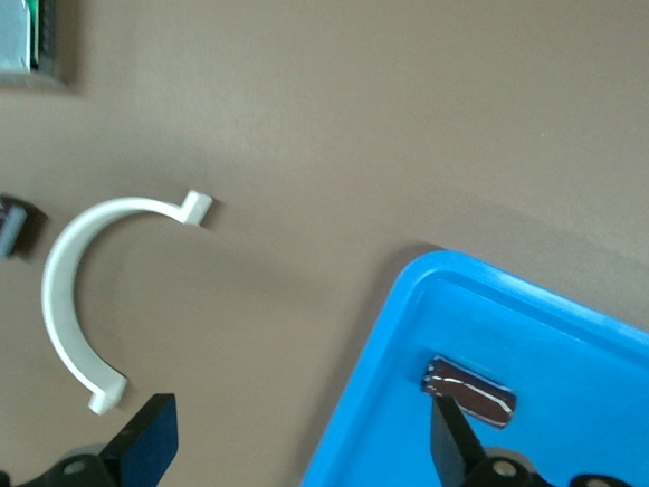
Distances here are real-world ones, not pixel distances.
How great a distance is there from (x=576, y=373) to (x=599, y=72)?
21.2cm

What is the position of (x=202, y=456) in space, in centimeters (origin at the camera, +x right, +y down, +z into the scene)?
(-10.2, 17.9, 35.9)

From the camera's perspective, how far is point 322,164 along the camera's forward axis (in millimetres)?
329

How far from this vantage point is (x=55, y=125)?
0.363m

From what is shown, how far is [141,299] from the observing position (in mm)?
359

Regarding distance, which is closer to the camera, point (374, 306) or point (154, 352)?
point (374, 306)

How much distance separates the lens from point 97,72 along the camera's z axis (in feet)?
1.161

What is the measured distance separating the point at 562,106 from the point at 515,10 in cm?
7.4

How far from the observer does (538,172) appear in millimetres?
304

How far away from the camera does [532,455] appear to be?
1.028 ft

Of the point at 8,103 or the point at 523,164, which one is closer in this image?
the point at 523,164

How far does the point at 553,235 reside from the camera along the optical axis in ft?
1.001

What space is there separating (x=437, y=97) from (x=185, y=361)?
0.935 ft

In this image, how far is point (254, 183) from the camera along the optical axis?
33.8 centimetres

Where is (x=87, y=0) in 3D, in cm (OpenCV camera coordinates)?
(-18.9, -19.4, 35.1)

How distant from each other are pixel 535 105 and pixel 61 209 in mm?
381

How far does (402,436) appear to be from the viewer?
0.328 m

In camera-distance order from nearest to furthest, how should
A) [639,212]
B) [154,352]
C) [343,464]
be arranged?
[639,212] < [343,464] < [154,352]

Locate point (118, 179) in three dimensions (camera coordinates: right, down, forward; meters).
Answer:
(-0.168, -0.052, 0.357)

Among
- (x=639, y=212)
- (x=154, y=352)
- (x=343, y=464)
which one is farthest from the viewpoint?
(x=154, y=352)

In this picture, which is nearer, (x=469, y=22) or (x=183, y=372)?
(x=469, y=22)

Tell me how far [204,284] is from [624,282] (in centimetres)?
31.2

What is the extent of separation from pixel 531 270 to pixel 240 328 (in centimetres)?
22.5
